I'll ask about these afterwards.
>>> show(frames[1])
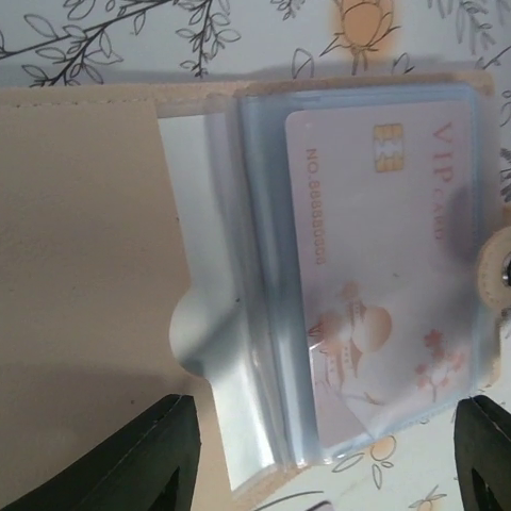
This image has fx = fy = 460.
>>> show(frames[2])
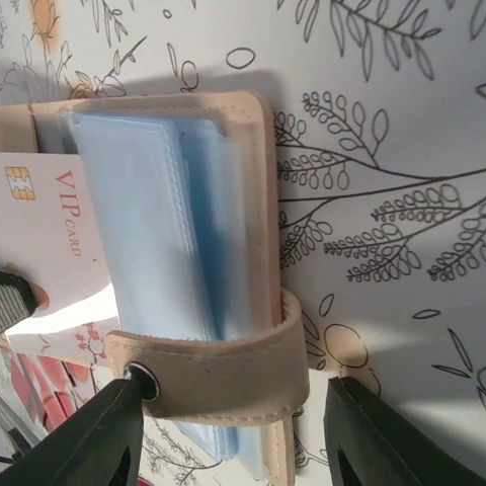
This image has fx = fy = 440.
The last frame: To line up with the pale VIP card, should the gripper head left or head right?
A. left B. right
A. left
